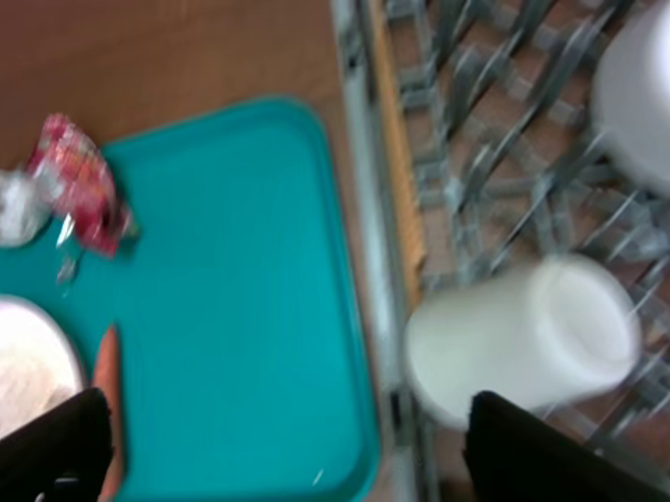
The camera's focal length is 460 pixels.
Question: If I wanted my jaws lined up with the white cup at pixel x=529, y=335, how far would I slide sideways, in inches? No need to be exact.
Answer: 4 in right

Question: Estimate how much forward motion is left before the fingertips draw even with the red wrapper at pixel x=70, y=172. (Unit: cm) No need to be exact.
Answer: 30 cm

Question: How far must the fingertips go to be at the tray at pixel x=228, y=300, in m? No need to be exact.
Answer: 0.26 m

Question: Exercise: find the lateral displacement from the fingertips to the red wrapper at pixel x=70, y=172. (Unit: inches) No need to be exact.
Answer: 7 in left

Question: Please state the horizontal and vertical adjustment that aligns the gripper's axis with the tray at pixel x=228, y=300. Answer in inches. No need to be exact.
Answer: 2 in left, 4 in down

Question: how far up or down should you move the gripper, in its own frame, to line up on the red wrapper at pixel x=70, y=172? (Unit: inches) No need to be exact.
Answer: 1 in down

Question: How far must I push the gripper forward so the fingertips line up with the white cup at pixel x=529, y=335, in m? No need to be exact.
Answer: 0.08 m

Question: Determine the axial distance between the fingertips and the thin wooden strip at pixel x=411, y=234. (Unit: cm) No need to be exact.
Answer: 20 cm

